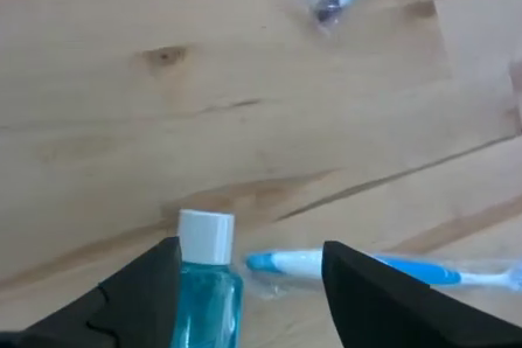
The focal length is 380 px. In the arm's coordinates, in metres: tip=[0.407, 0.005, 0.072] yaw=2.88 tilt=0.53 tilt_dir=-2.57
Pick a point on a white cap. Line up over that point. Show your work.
White cap: at (206, 237)
Going straight down, the gripper lands at: (204, 241)
Gap right in the picture ≈ 0.000 m
Gap up in the picture ≈ 0.002 m
Picture right, in the arm's axes = (cos(yaw), sin(yaw)) = (cos(2.88), sin(2.88)) = (-0.966, 0.259)
Picture up, in the arm's axes = (-sin(yaw), cos(yaw)) = (-0.259, -0.966)
Move = gap right · picture right + gap up · picture up = 0.000 · (-0.966, 0.259) + 0.002 · (-0.259, -0.966) = (-0.001, -0.002) m
Target = tip + move = (0.407, 0.005) + (-0.001, -0.002) = (0.406, 0.003) m
Distance to move = √((-0.001)² + (-0.002)²) = 0.002 m
Lined up to begin with (within 0.02 m)? 0.002 < 0.02, so yes
